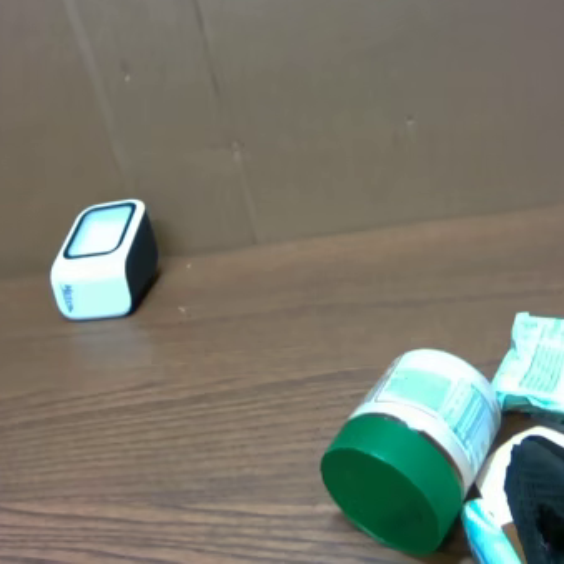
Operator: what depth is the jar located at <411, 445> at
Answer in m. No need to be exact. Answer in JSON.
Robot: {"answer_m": 0.25}
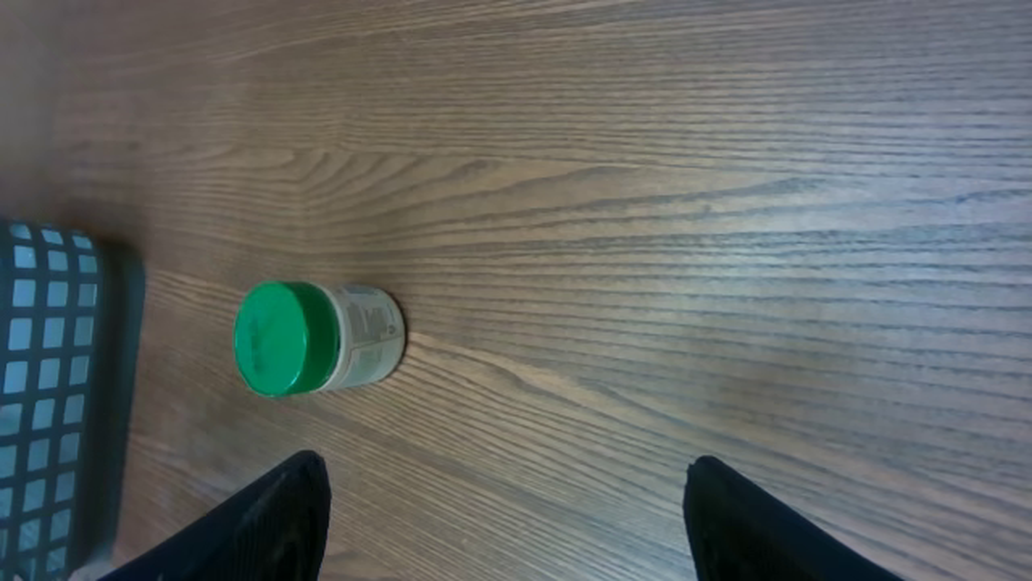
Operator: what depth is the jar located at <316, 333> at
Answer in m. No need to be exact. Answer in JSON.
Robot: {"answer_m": 0.29}
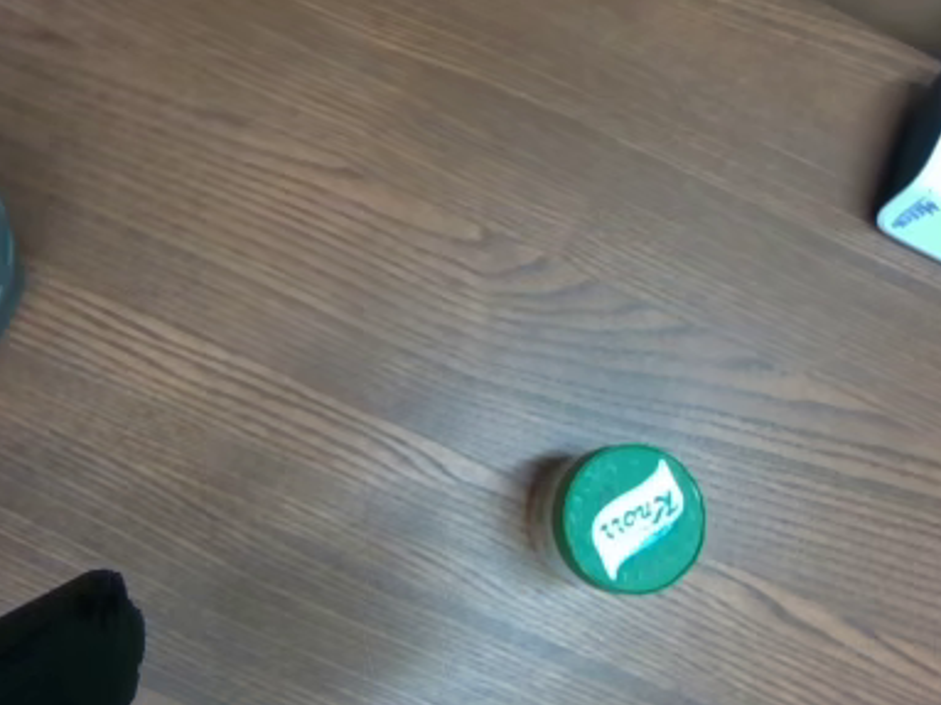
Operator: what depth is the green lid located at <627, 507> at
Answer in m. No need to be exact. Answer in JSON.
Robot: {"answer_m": 0.35}
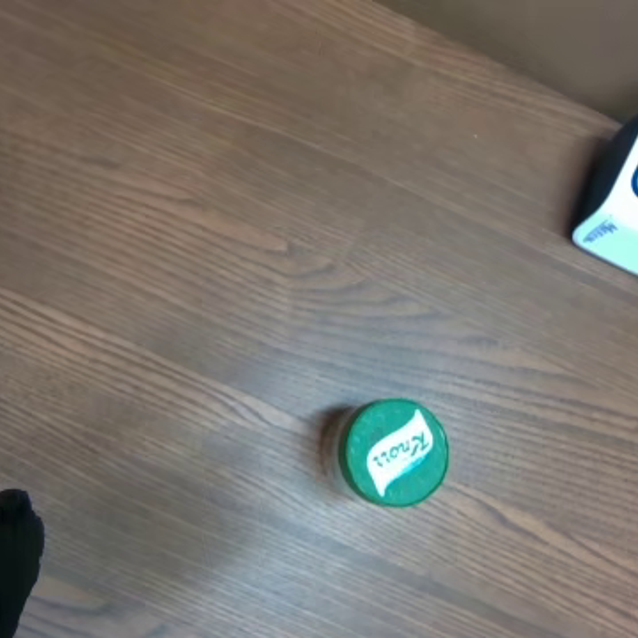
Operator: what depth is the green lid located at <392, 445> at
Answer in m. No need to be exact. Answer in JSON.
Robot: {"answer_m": 0.35}
